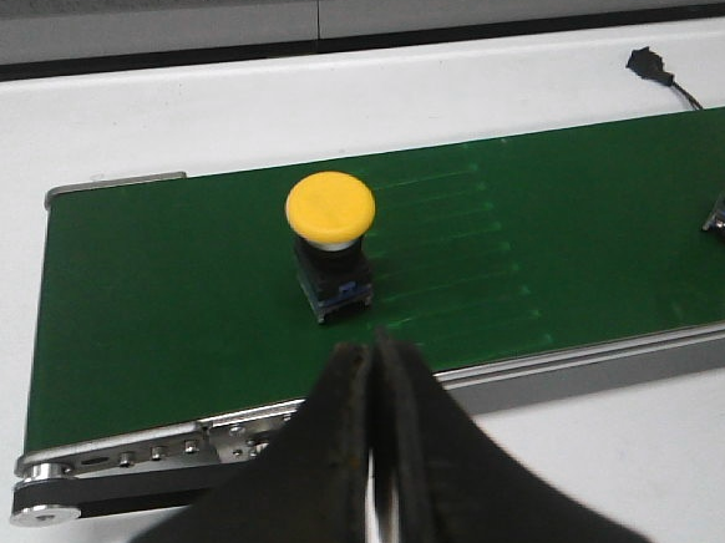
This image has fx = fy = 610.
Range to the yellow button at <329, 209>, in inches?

roughly 9.9 inches

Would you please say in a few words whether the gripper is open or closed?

It looks closed.

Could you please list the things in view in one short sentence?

There is a yellow button on a black base, a green conveyor belt with a metal frame, a black connector on a cable, a white table and a dark gripper.

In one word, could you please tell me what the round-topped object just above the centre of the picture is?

Button

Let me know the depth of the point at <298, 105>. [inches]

roughly 19.3 inches

